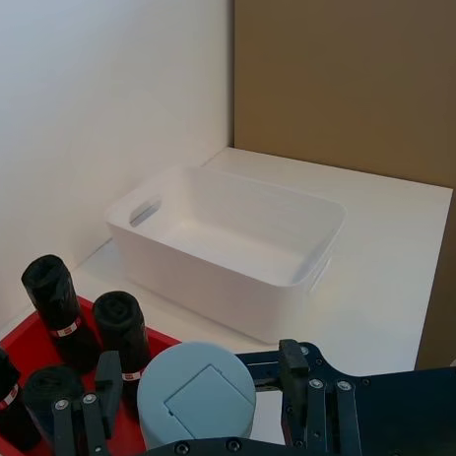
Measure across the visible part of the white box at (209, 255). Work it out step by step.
True size ≈ 21.8 cm
Edges: (188, 307), (243, 177)
Size in the image = √((243 - 188)² + (307 - 177)²) = 141 px
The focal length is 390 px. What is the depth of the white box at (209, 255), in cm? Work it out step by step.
Depth = focal length · true size / size in the image = 390 · 21.8 / 141 = 60.3 cm
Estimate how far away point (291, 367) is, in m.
0.164
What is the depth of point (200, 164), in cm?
90.1
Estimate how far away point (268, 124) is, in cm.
89.4
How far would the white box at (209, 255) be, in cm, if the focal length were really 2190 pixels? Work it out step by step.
Depth = focal length · true size / size in the image = 2190 · 21.8 / 141 = 338.6 cm
